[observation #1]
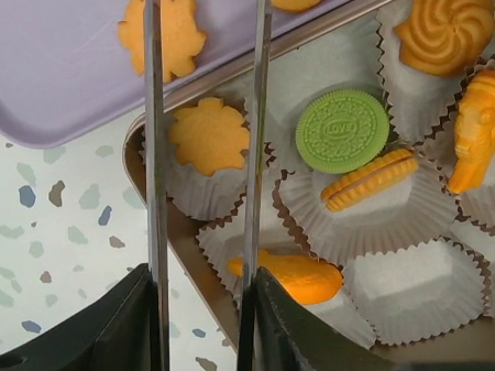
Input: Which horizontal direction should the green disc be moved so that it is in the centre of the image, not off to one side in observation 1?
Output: Left.
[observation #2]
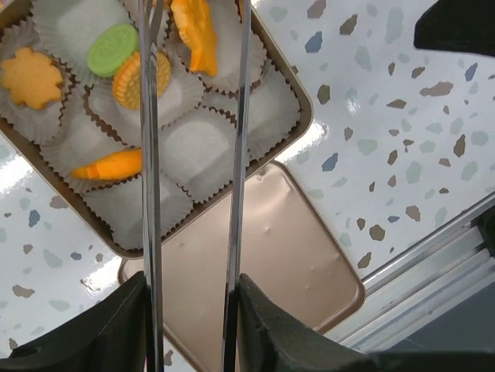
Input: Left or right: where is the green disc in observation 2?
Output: Left.
